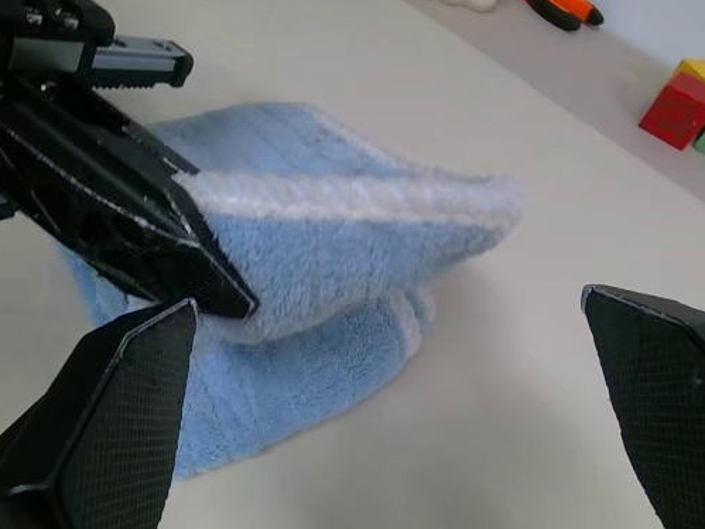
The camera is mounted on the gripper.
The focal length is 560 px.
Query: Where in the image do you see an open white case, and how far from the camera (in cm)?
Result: I can't find the open white case in this picture.
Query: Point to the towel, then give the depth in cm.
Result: x=318, y=246, 12.0 cm
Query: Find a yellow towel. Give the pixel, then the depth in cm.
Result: I can't see the yellow towel here.
